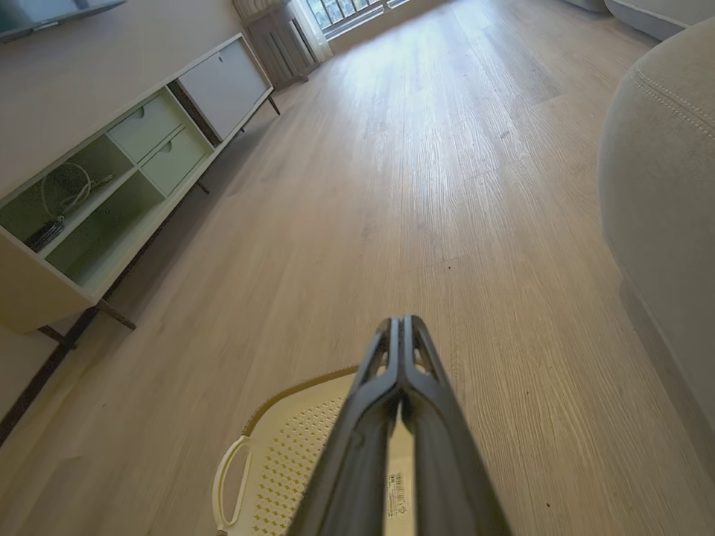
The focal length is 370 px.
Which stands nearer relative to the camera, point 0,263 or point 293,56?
point 0,263

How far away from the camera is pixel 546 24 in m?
1.52

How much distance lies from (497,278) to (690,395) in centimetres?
34.3

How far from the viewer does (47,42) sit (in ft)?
5.21

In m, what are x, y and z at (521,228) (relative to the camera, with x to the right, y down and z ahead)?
(0.346, -0.082, 0.743)

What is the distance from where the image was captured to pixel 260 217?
4.846ft

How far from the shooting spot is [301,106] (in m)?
2.55

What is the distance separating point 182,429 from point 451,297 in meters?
0.64

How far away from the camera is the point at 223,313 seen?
1097 millimetres

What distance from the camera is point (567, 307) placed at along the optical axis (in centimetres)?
56.8

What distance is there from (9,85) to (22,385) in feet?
3.55

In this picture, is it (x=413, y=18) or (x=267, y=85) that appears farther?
(x=413, y=18)

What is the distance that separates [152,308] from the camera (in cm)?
136.1

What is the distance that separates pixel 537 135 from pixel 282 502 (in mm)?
1011

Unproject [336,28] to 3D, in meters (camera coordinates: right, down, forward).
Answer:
(-0.189, -2.165, 3.325)

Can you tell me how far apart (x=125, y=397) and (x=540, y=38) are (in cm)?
194.4

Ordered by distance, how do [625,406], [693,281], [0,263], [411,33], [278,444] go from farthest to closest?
1. [411,33]
2. [0,263]
3. [278,444]
4. [625,406]
5. [693,281]

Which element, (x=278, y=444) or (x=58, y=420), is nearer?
(x=278, y=444)

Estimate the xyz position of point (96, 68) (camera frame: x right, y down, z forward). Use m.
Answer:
(-1.189, -0.912, 1.766)

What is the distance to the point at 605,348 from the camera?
1.617 feet

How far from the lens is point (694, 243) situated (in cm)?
27.4

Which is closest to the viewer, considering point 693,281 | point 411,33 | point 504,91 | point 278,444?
point 693,281

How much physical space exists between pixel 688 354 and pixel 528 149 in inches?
28.98
